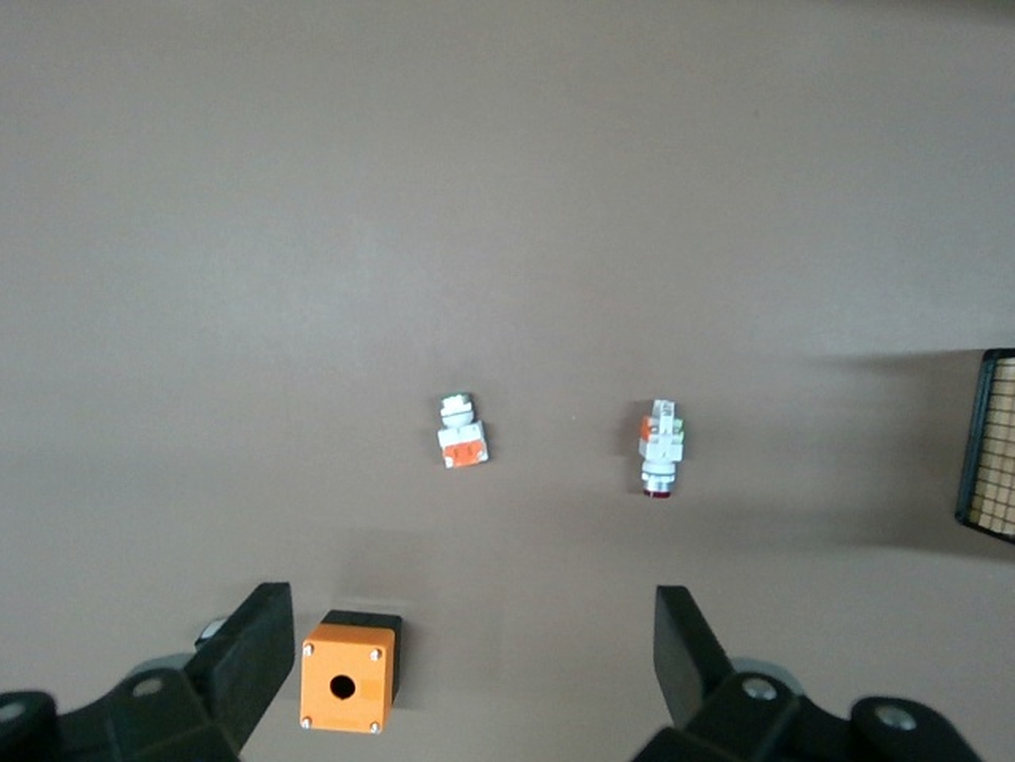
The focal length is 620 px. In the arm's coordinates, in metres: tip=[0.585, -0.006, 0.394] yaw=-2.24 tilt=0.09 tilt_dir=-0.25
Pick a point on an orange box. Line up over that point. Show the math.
Orange box: at (351, 651)
Spot straight below the gripper: (518, 452)
Offset right in the image ≈ -0.143 m
Offset up in the image ≈ -0.161 m
Image right, in the arm's axes = (cos(yaw), sin(yaw)) = (cos(-2.24), sin(-2.24)) = (-0.620, -0.784)
Image up, in the arm's axes = (-sin(yaw), cos(yaw)) = (0.784, -0.620)
Move = offset right × image right + offset up × image up = -0.143 × (-0.620, -0.784) + (-0.161) × (0.784, -0.620) = (-0.038, 0.212) m
New position = tip + move = (0.585, -0.006) + (-0.038, 0.212) = (0.547, 0.206) m
Distance to move = √((-0.038)² + 0.212²) = 0.215 m
Lined up before moving (within 0.02 m)? 0.215 ≥ 0.02, so no
